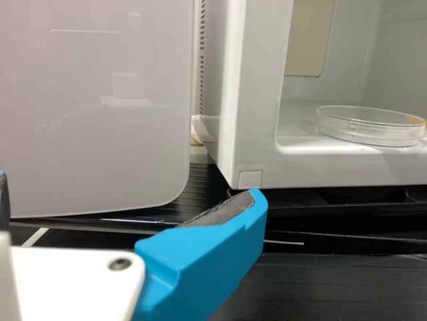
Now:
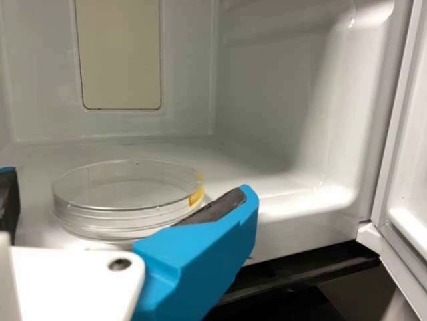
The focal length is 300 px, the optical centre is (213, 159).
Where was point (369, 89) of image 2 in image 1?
out of view
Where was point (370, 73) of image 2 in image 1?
out of view
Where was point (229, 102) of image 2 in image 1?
[386, 72]
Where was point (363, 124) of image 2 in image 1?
out of view
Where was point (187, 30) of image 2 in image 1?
[355, 9]
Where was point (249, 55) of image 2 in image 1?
[416, 30]
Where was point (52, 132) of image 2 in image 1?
hidden
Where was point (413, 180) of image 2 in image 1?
out of view
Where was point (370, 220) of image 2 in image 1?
out of view
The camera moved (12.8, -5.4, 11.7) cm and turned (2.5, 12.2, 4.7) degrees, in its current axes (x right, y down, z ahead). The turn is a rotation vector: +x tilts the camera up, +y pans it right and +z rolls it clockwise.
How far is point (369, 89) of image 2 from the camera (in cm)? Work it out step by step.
In image 1: out of view, so can't triangulate
Depth by eye ≈ 20.9 cm
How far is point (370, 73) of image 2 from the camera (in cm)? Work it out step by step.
In image 1: out of view, so can't triangulate
Depth by eye ≈ 20.8 cm
